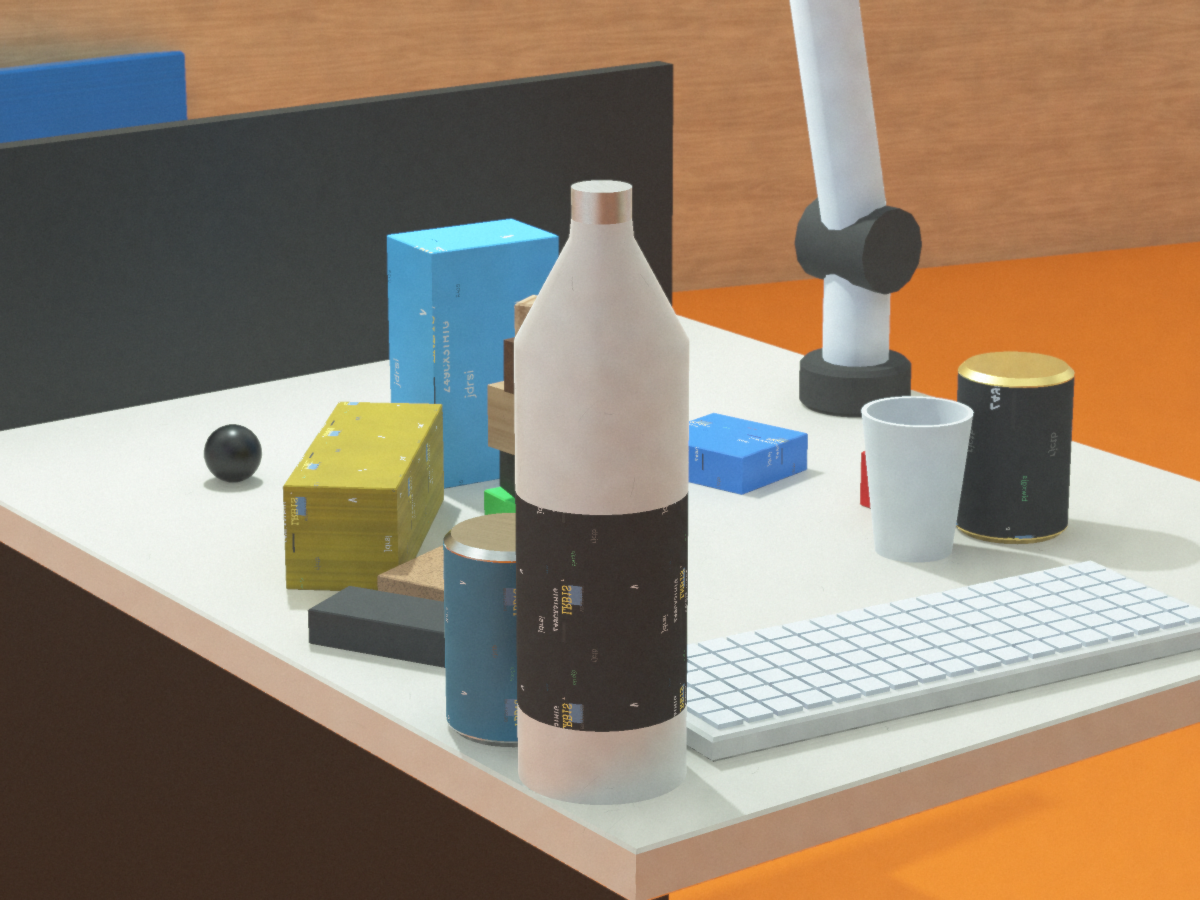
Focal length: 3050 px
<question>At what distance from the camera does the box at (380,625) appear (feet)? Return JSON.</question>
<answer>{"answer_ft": 5.7}</answer>
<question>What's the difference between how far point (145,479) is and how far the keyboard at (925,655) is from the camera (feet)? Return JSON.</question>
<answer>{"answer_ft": 1.2}</answer>
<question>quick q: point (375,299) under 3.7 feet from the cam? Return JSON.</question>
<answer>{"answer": false}</answer>
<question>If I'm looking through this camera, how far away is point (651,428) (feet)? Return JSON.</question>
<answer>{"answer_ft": 4.9}</answer>
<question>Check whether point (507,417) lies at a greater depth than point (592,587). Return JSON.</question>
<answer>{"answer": true}</answer>
